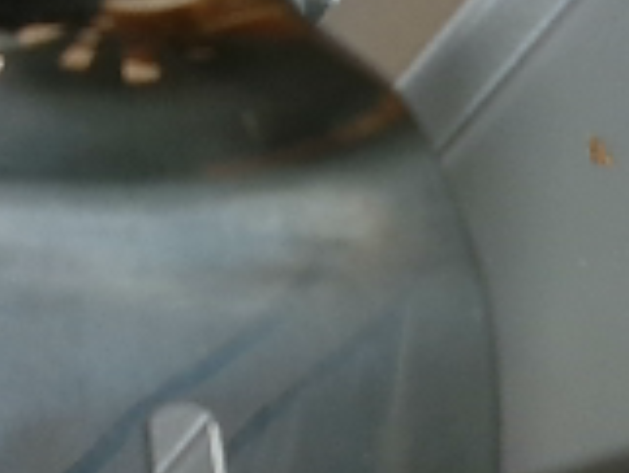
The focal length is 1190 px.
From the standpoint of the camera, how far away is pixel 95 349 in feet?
0.274

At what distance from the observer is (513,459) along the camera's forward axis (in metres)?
0.153

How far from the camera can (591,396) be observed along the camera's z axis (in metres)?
0.151

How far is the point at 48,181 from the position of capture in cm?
8.2

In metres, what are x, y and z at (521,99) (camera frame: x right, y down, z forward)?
(0.024, -0.016, 0.136)

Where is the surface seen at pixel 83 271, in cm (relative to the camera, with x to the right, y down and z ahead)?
(-1.6, 0.2, 8.3)

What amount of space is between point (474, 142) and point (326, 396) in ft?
0.189

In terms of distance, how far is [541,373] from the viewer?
0.149 meters

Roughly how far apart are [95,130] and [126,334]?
0.014 m

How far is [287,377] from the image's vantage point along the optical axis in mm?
86

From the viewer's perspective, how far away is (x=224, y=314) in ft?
0.277

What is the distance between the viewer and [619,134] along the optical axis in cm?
13.9

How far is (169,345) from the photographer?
0.277ft

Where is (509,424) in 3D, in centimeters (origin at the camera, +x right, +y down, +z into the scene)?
(2.5, 2.4, 15.1)
